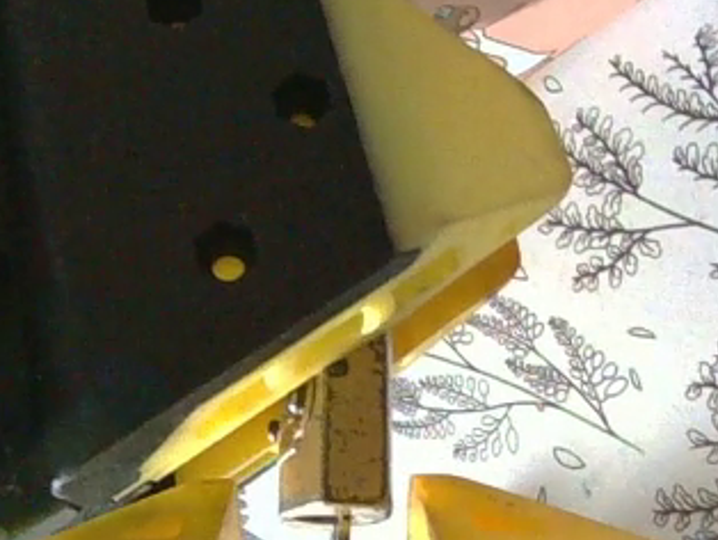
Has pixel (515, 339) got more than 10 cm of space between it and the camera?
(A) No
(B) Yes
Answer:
(B)
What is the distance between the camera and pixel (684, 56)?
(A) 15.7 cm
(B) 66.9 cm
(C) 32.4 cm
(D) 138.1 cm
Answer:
(A)
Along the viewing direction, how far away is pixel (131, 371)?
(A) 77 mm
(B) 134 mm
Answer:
(A)
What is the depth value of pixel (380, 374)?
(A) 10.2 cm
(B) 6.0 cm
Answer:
(A)
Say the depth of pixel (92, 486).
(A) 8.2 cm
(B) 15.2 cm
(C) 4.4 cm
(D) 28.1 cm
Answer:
(A)
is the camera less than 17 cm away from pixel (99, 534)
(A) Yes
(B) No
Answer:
(A)
